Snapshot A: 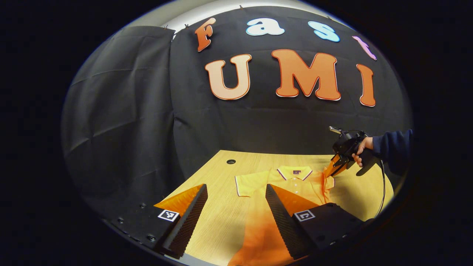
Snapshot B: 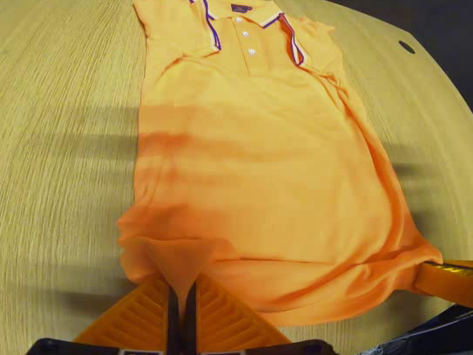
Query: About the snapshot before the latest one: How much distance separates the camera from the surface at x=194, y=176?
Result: roughly 55.0 centimetres
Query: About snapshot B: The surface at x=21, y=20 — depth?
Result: roughly 29.6 centimetres
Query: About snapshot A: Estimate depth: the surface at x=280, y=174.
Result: roughly 50.9 centimetres
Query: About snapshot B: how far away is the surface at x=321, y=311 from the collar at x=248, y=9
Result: roughly 52.2 centimetres
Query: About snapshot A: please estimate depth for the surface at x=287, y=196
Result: roughly 11.0 centimetres
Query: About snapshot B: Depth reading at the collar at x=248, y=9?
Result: roughly 42.7 centimetres
